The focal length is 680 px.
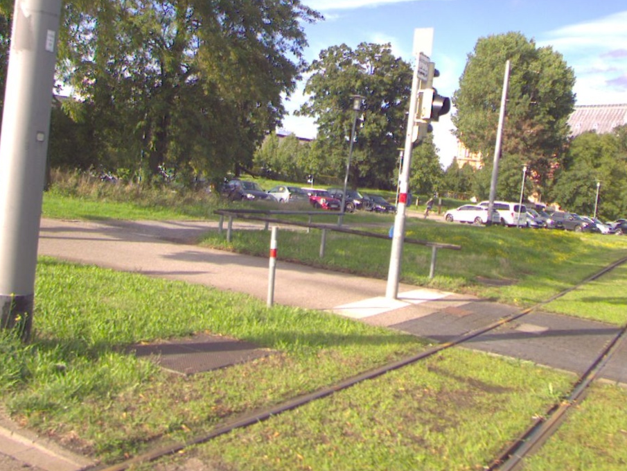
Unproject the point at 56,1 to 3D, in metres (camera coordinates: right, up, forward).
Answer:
(-1.82, 1.60, 4.77)

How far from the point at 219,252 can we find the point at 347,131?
5534 cm

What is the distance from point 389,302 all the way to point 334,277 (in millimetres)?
2102

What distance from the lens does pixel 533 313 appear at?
35.3ft

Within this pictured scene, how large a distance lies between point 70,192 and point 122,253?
8.79 m

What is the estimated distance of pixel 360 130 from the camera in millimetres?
67055

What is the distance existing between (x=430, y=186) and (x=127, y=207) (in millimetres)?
49953

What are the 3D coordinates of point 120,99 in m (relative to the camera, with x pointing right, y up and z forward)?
(-6.83, 4.61, 23.89)

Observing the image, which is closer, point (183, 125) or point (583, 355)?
point (583, 355)

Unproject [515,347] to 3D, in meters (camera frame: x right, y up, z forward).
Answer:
(2.26, -1.20, 7.73)

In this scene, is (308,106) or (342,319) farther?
(308,106)

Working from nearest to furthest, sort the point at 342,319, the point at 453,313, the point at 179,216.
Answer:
the point at 342,319
the point at 453,313
the point at 179,216

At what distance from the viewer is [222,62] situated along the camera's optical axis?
2484 centimetres

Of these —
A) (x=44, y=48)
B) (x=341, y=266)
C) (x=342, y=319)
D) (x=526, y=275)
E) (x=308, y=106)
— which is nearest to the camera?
(x=44, y=48)

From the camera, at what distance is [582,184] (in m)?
78.9

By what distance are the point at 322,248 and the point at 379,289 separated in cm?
256

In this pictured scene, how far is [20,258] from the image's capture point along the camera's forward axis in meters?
4.81

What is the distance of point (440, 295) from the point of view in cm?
1110

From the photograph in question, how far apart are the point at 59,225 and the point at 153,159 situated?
524 inches

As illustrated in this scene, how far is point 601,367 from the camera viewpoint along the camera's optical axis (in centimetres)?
741

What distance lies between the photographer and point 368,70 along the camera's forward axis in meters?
73.9

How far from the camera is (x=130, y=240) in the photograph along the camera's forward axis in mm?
12983

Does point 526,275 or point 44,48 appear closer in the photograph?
point 44,48
